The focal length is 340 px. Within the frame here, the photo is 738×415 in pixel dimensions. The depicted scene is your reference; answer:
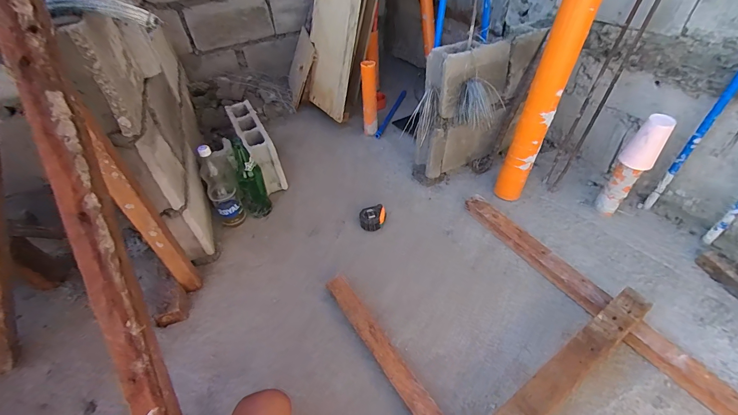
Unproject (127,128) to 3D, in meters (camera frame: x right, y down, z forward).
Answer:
(-0.511, -0.167, 0.716)

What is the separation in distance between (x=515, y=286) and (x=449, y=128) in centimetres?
52.7

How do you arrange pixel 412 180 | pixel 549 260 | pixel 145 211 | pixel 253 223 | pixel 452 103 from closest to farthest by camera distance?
pixel 145 211 < pixel 549 260 < pixel 452 103 < pixel 253 223 < pixel 412 180

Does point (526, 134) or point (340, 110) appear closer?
point (526, 134)

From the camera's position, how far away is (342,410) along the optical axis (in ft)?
2.369

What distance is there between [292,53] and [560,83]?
1.564 metres

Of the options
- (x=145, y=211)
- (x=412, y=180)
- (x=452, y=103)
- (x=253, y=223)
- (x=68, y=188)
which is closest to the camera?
(x=68, y=188)

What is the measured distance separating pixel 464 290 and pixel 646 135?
60.6 centimetres

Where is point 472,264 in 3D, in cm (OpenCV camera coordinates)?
(29.7, 16.5, 97.0)

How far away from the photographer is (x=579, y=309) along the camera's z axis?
0.855 metres

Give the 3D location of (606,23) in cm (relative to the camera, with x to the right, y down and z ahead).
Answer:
(71.1, -55.2, 101.2)

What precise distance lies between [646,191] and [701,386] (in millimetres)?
600

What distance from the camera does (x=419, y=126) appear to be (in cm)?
109.8

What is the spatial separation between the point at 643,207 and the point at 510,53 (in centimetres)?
63.8

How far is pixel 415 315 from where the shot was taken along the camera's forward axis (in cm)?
86.3

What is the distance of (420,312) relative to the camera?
868mm

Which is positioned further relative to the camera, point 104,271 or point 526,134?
point 526,134

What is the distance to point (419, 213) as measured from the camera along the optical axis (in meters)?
1.131

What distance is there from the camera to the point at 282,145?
57.59 inches

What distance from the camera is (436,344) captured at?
812 millimetres

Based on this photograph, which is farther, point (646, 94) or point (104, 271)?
point (646, 94)

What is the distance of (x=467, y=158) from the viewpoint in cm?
124.5

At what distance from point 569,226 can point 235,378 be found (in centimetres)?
102.4
